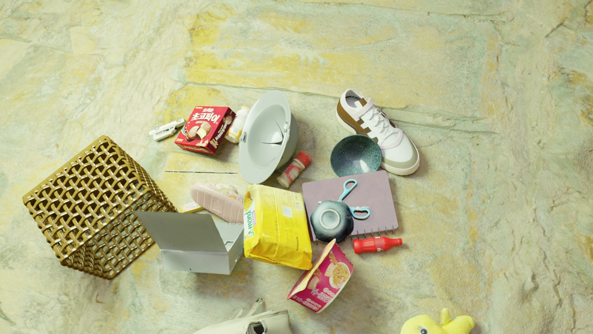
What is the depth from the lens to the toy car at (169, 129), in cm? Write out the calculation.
Opposite edges: (149, 134), (185, 120)
Actual span across the line of sight ≈ 11.8 cm
Span in pixels = √((185 - 149)² + (134 - 120)²) = 39 px
Focal length ≈ 430 px
Depth = focal length · actual span / span in pixels = 430 · 11.8 / 39 = 130.1 cm
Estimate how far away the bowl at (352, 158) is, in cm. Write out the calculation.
Opposite edges: (330, 155), (382, 155)
Actual span across the line of sight ≈ 13.8 cm
Span in pixels = 382 - 330 = 52 px
Depth = focal length · actual span / span in pixels = 430 · 13.8 / 52 = 114.1 cm
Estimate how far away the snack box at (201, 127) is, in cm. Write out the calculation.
Opposite edges: (218, 106), (193, 151)
Actual span across the line of sight ≈ 14.9 cm
Span in pixels = √((218 - 193)² + (151 - 106)²) = 51 px
Depth = focal length · actual span / span in pixels = 430 · 14.9 / 51 = 125.6 cm
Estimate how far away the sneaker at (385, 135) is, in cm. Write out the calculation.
Opposite edges: (341, 95), (414, 172)
Actual span across the line of sight ≈ 28.5 cm
Span in pixels = √((414 - 341)² + (172 - 95)²) = 106 px
Depth = focal length · actual span / span in pixels = 430 · 28.5 / 106 = 115.6 cm
